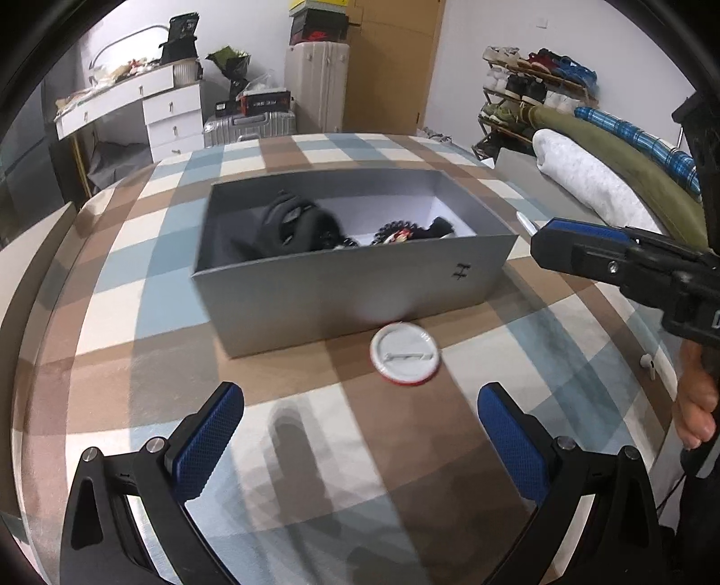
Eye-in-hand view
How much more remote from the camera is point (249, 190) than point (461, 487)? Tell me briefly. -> Something like 5.7 centimetres.
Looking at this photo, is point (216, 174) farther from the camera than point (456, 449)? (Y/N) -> Y
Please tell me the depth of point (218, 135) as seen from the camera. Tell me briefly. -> The camera is 100.4 centimetres from point (218, 135).
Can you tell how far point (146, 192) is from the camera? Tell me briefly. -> 27.6 centimetres.
